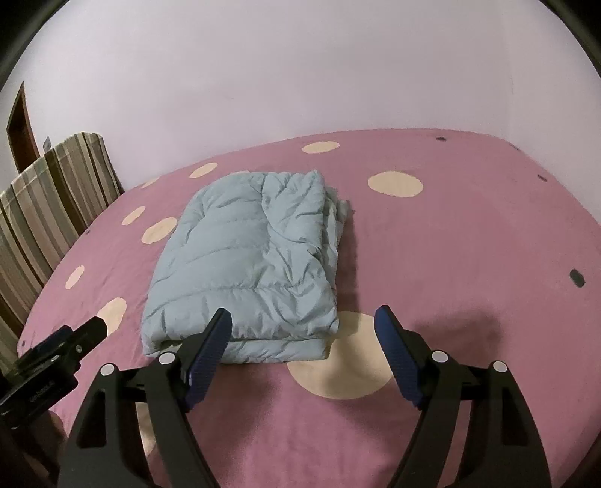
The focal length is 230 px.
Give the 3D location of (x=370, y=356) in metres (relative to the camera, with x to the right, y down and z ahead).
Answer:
(0.054, 0.084, 0.167)

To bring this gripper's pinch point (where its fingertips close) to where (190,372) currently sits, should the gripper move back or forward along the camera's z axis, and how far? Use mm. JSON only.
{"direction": "back", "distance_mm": 62}

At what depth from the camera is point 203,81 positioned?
589mm

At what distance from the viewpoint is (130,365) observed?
7.36 inches

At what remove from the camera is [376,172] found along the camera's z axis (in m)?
0.412

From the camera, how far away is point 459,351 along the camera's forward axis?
0.148 meters

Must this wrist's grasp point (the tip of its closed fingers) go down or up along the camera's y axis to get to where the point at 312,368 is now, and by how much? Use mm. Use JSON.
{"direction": "down", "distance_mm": 57}

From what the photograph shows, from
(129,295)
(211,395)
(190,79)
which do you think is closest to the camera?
(211,395)

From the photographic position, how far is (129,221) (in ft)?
1.772

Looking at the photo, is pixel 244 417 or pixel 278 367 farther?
pixel 278 367

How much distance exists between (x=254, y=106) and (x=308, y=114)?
0.191 meters

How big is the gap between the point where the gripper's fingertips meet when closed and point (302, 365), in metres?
0.071

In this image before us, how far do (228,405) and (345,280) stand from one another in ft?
0.540

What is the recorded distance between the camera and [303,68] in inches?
22.06

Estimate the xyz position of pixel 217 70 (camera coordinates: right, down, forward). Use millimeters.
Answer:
(-300, -634, 562)

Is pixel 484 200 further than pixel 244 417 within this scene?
Yes

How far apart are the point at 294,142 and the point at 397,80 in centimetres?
41.6

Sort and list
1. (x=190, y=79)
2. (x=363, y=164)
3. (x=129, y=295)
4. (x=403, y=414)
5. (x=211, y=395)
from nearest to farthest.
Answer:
(x=403, y=414)
(x=211, y=395)
(x=129, y=295)
(x=363, y=164)
(x=190, y=79)

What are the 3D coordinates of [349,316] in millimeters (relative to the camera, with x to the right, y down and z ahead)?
(41, 57, 198)

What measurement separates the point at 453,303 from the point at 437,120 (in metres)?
0.742

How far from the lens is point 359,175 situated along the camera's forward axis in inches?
16.23

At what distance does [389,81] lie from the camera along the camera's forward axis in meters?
0.552

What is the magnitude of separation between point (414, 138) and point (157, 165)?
1.016m

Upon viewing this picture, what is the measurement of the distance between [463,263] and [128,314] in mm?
449

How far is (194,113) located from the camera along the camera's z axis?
26.53 inches

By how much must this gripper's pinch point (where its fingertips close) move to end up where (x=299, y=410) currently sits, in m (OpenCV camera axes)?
(-0.004, 0.083, 0.016)

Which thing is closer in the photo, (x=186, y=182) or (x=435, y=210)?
(x=435, y=210)
